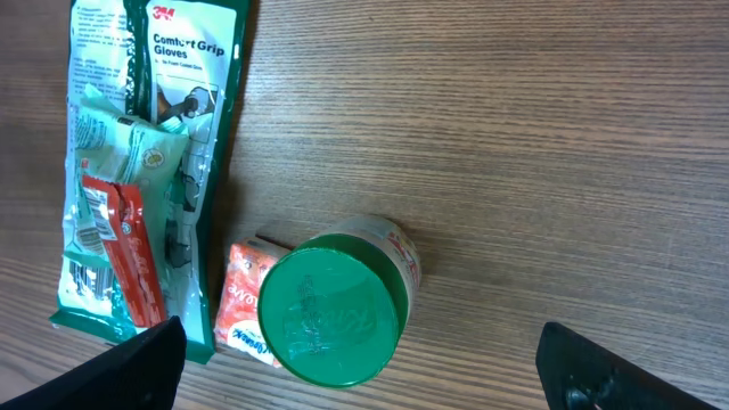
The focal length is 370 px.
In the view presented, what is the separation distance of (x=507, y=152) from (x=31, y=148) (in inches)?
14.62

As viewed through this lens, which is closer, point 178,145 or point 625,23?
point 625,23

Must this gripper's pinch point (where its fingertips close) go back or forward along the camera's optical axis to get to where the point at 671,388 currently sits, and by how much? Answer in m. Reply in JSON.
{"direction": "back", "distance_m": 0.033}

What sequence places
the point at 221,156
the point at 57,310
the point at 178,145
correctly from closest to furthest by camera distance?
the point at 178,145, the point at 221,156, the point at 57,310

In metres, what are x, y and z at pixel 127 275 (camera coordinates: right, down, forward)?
(-0.149, 0.045, 0.234)

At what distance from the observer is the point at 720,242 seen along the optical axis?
0.187m

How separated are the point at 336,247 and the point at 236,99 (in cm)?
14.8

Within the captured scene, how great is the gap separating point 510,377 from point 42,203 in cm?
38.8

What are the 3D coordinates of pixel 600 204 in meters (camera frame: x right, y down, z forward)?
(0.131, 0.000, 0.199)

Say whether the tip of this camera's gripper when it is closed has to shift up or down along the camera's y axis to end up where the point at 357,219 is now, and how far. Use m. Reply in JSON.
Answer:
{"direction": "up", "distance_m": 0.026}

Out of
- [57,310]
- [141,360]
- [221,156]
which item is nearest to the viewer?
[141,360]

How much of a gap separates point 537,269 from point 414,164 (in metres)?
0.094

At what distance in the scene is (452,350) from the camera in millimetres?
233

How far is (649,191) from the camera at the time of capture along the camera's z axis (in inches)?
7.57

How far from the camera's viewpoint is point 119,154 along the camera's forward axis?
0.735 feet

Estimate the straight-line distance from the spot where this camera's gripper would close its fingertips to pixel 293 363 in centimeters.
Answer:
8.2

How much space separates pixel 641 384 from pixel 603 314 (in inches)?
6.79

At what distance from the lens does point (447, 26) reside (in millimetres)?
207

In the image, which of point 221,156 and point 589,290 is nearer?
point 589,290

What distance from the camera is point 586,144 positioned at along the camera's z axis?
0.197 m

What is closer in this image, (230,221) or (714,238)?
(714,238)

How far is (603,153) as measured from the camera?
0.642ft

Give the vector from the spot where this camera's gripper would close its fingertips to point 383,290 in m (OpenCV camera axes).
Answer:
(0.009, 0.000, 0.054)

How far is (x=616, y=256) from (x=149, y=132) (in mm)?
277

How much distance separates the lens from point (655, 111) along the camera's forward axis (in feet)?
0.612

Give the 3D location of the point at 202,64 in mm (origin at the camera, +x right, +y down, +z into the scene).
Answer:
(-102, -90, 237)

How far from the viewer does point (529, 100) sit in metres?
0.202
